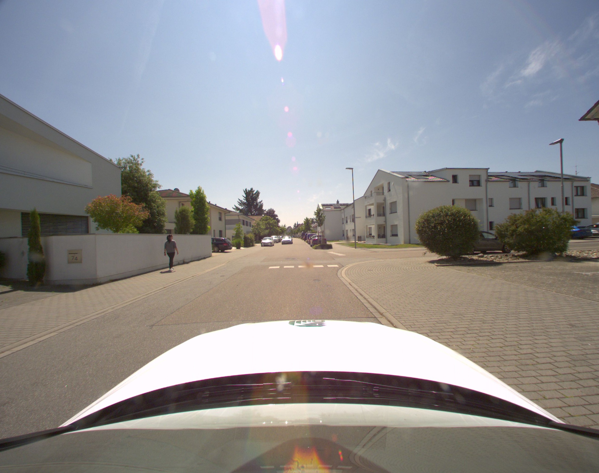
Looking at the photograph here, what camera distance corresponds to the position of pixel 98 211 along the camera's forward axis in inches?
401

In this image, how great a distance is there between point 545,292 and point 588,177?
1607 inches

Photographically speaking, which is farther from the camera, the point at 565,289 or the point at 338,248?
the point at 338,248

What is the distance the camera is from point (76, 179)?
460 inches

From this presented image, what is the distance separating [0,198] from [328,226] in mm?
49718

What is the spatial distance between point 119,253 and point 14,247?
3.77 m

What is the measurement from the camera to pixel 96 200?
34.7ft

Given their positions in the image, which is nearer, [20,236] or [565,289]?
[565,289]

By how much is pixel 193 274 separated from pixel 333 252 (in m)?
11.8

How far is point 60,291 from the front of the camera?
273 inches

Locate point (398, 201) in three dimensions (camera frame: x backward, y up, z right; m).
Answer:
(-26.89, 3.92, 11.35)

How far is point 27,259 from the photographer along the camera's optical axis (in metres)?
8.43

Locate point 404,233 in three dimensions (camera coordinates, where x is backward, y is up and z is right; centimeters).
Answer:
(-2594, 17, 1163)

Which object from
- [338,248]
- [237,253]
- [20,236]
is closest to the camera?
[20,236]

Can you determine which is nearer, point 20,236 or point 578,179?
point 20,236

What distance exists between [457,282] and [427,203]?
23.0 meters

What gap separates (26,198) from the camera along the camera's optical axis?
9281mm

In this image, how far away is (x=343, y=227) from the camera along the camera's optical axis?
52.9m

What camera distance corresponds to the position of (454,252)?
10282mm

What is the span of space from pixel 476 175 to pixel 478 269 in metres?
25.8

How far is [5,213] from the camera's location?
941 centimetres

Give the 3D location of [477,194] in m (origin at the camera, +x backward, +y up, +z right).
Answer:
(-27.09, 4.83, 20.98)

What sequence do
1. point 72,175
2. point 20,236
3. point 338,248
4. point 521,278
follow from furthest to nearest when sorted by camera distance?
point 338,248 > point 72,175 > point 20,236 > point 521,278
